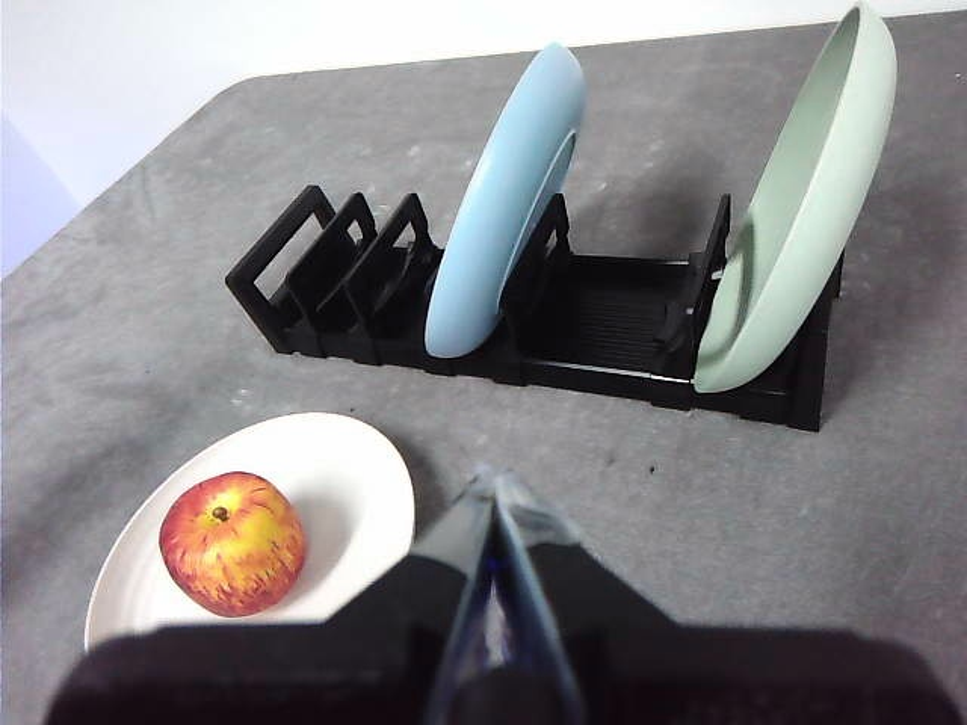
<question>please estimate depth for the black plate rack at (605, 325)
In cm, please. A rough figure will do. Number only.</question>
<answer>47</answer>
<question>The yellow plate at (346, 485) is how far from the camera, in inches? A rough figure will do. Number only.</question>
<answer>17</answer>
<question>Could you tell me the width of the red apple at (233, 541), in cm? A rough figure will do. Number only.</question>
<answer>8</answer>
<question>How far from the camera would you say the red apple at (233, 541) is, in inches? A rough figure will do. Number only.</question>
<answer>14</answer>
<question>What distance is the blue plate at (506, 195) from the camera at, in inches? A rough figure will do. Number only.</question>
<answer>13</answer>
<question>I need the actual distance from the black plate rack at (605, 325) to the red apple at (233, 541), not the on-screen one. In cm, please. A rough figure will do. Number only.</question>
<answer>27</answer>
